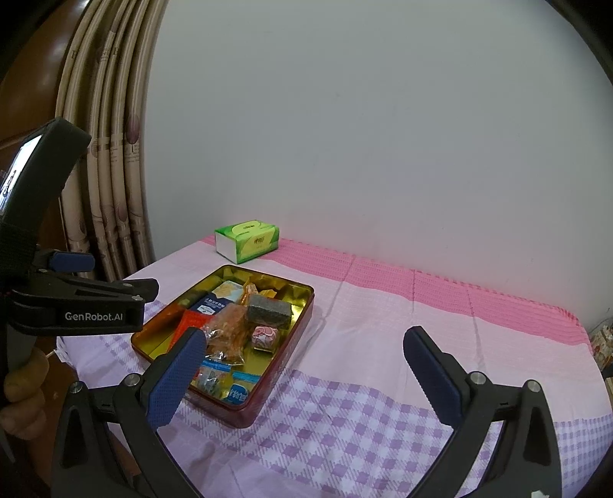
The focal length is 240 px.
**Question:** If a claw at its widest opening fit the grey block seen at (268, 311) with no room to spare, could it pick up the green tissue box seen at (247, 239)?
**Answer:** No

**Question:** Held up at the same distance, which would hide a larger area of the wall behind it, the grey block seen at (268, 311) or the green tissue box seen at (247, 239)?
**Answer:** The green tissue box

